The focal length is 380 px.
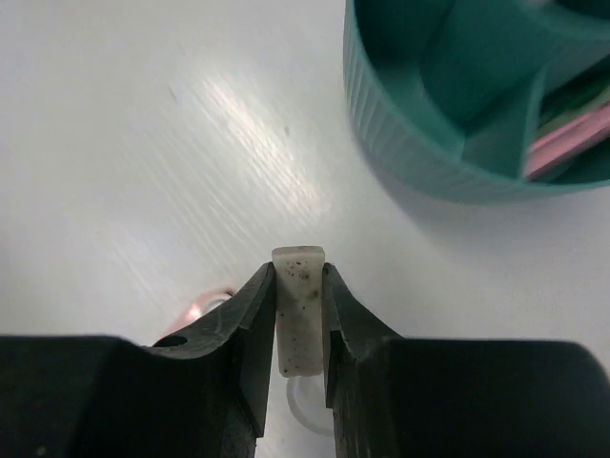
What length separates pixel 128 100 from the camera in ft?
0.786

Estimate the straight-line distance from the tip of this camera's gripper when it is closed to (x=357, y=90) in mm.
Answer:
80

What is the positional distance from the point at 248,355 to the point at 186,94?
0.198 meters

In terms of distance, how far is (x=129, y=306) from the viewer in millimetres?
232

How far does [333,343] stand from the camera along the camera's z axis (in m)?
0.082

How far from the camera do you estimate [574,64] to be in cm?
12.5

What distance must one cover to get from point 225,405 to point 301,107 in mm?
197

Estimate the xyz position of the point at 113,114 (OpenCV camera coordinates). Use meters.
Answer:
(-0.129, -0.072, 0.239)

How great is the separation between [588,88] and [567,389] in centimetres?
18.2

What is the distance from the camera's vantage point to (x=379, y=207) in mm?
230

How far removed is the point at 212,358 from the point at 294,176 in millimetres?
179

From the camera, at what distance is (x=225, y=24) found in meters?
0.240

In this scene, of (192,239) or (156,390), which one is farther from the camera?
(192,239)

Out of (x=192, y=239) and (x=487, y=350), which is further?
(x=192, y=239)

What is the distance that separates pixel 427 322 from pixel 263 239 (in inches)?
4.41

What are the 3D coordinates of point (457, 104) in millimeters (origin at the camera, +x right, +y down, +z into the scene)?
(69, -58, 178)

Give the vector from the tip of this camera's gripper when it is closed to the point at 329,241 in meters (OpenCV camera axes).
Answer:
(0.016, -0.010, 0.081)

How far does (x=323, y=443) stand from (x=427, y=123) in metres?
0.195

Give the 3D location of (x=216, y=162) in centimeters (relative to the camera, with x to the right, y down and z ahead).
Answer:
(-6.1, -4.0, 23.5)

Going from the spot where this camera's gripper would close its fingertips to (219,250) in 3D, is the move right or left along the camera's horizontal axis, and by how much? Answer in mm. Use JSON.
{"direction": "left", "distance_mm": 52}

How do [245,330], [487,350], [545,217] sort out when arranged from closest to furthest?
[487,350] → [245,330] → [545,217]

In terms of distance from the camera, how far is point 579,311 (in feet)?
0.730

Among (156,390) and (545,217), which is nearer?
(156,390)

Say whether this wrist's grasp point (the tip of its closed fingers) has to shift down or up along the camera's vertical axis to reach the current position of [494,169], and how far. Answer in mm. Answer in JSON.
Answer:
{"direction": "up", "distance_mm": 43}

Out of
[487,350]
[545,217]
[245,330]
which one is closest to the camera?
[487,350]

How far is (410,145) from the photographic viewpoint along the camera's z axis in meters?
0.143

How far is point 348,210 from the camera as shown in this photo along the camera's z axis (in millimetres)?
231
